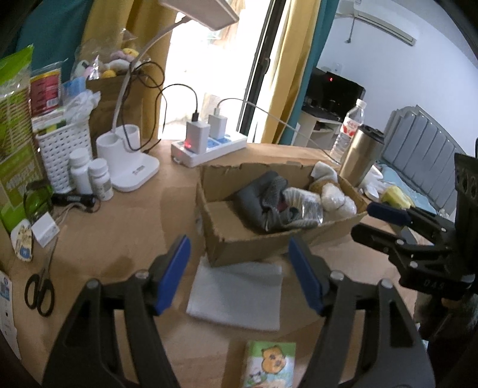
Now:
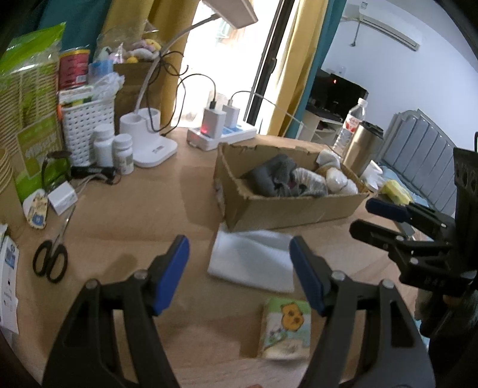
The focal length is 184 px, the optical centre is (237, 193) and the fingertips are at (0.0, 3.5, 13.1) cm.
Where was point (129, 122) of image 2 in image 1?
[105, 145]
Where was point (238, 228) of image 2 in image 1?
[219, 263]
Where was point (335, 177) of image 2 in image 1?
[331, 196]
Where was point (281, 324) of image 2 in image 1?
[261, 368]
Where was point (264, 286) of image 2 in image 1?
[246, 325]
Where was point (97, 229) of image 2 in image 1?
[79, 263]
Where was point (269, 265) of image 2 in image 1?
[253, 302]
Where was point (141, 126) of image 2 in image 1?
[118, 147]
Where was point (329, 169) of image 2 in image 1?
[324, 185]
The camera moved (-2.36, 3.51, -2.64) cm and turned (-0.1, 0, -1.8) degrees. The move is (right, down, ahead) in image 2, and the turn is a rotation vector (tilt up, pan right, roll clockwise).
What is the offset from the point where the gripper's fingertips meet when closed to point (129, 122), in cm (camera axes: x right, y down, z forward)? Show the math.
Match in image 1: (105, 145)
Lens distortion: too large to triangulate
Estimated depth ≈ 24.9 cm
Right of the camera ≈ -17.9 cm
Down from the camera ≈ -11.6 cm
Offset = (right, down, depth) - fingertips = (-17.9, -11.6, 24.9) - (0.0, 3.5, 13.1) = (-17.9, -15.1, 11.8) cm
Between the fingers? no
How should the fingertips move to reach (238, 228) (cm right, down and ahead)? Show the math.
Match in image 1: (219, 263)
Lens distortion: too large to triangulate
Estimated depth ≈ 21.9 cm
Right of the camera = (x - centre x) * depth / focal length = (238 - 237) * 21.9 / 184 = 0.1 cm
Down from the camera = (y - centre y) * depth / focal length = (228 - 193) * 21.9 / 184 = 4.2 cm
Offset = (right, down, depth) - fingertips = (0.1, 4.2, 21.9) - (0.0, 3.5, 13.1) = (0.1, 0.7, 8.8) cm
Between the fingers? no
